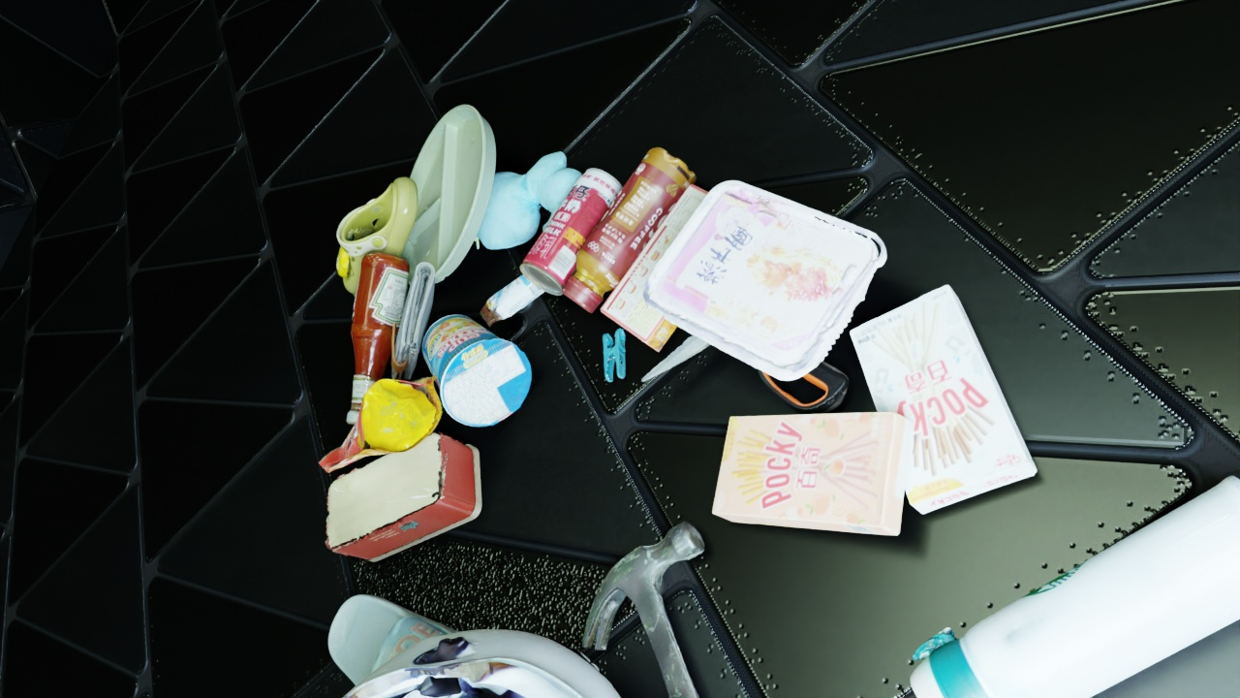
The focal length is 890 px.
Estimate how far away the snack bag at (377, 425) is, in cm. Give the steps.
Edges: (321, 459), (438, 424)
Physical size ~ 12.9 cm
Size in the image = sqrt((438 - 321)**2 + (459 - 424)**2) = 122 px
Distance from the camera = focal length * physical size / size in the image = 890 * 12.9 / 122 = 94.1 cm
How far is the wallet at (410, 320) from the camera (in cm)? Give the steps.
Edges: (429, 262), (398, 379)
Physical size ~ 13.7 cm
Size in the image = sqrt((429 - 398)**2 + (379 - 262)**2) = 121 px
Distance from the camera = focal length * physical size / size in the image = 890 * 13.7 / 121 = 100.8 cm
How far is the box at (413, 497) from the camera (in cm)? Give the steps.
Edges: (326, 532), (480, 465)
Physical size ~ 17.5 cm
Size in the image = sqrt((480 - 326)**2 + (532 - 465)**2) = 168 px
Distance from the camera = focal length * physical size / size in the image = 890 * 17.5 / 168 = 92.7 cm
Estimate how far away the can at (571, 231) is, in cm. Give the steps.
Edges: (603, 170), (537, 285)
Physical size ~ 14.0 cm
Size in the image = sqrt((603 - 537)**2 + (285 - 170)**2) = 133 px
Distance from the camera = focal length * physical size / size in the image = 890 * 14.0 / 133 = 93.7 cm
